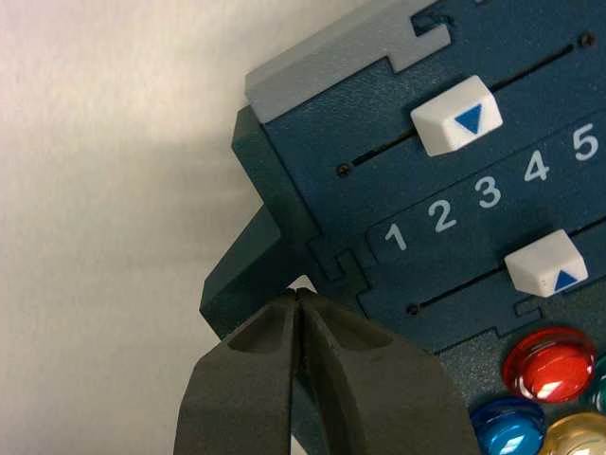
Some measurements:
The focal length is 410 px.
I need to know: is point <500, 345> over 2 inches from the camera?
Yes.
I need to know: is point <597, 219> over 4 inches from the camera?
Yes.
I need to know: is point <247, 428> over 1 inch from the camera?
Yes.
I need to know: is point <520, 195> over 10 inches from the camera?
No.
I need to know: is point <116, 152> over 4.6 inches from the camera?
Yes.
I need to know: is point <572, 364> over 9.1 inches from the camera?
No.
